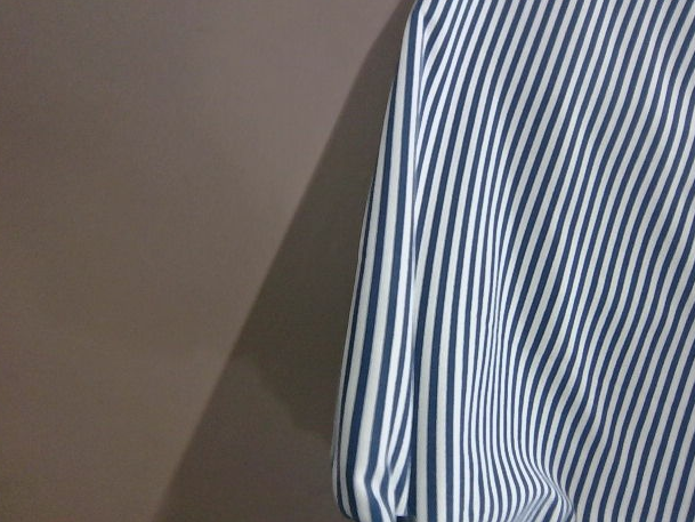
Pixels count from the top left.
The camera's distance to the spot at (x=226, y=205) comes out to 23cm.
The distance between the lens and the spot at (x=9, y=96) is 22cm.
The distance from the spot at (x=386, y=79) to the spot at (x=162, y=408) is 17cm.
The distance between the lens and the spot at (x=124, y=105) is 23cm.
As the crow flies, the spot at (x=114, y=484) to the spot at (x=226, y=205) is 13cm.
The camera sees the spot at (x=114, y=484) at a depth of 22cm.
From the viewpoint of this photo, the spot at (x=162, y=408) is 22cm away.
